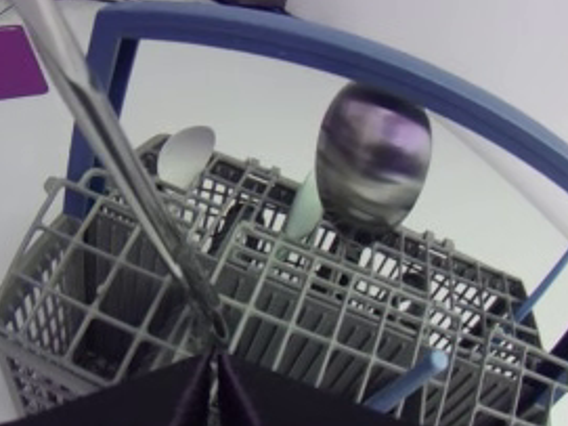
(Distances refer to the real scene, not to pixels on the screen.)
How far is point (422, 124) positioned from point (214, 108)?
417mm

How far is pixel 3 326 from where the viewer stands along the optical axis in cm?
12.8

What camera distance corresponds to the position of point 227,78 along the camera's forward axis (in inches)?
24.54

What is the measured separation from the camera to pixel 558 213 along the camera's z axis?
1.981ft

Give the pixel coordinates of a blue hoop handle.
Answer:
(177, 24)

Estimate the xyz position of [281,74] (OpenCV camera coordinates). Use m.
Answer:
(0.000, -0.206, 0.691)

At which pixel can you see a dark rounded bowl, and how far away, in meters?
(372, 158), 0.159 meters

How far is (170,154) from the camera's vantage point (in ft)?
0.687

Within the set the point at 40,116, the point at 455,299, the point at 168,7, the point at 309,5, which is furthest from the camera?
the point at 309,5

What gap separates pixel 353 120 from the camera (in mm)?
161

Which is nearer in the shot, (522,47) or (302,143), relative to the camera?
(302,143)

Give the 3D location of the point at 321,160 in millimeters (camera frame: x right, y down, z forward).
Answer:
(14, -19, 173)

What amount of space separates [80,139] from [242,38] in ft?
0.238

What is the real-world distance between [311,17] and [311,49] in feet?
2.917

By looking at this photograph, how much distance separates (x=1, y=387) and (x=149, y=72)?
454 millimetres

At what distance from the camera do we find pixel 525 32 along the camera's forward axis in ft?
1.952

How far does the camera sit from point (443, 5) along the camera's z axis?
2.281 feet

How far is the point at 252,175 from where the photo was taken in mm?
230

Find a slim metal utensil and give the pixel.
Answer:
[110,150]

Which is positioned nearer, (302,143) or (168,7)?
(168,7)
